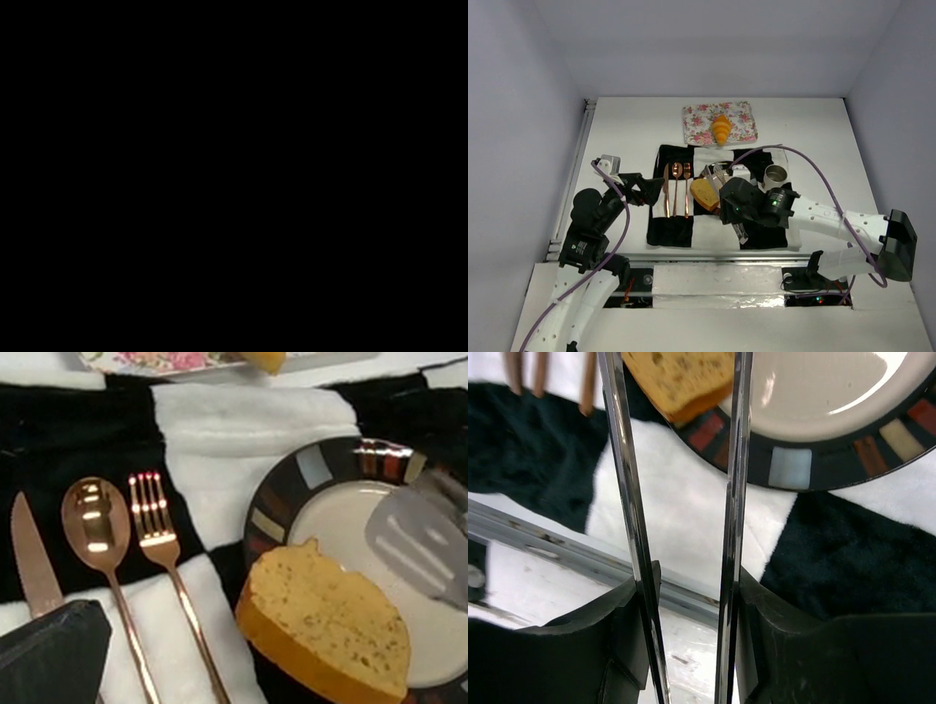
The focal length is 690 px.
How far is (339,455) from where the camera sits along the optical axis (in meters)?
0.502

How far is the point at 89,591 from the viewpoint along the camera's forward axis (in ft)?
1.338

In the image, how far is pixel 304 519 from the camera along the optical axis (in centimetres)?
47.5

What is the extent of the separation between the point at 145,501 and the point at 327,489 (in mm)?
130

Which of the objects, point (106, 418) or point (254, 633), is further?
point (106, 418)

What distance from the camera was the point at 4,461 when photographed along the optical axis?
43.2 cm

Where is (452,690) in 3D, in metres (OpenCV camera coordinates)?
(0.142, 0.105, 0.433)

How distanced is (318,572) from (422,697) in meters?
0.104

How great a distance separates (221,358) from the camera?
0.559m

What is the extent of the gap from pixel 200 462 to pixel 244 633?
5.61 inches

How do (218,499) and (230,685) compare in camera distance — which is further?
(218,499)

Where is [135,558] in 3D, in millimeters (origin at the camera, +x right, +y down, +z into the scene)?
(-59, 18, 430)

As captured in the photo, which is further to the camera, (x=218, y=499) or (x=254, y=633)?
(x=218, y=499)

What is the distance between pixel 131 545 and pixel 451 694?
8.78 inches

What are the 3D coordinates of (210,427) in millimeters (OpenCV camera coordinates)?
(-15, -70, 490)

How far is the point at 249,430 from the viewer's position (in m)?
0.498

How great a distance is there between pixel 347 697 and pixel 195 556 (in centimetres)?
13.1

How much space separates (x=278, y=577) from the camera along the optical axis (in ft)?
1.314

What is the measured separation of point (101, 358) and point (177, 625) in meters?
0.218

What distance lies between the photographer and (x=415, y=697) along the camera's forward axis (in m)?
0.421

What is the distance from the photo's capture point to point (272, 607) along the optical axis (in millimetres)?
382
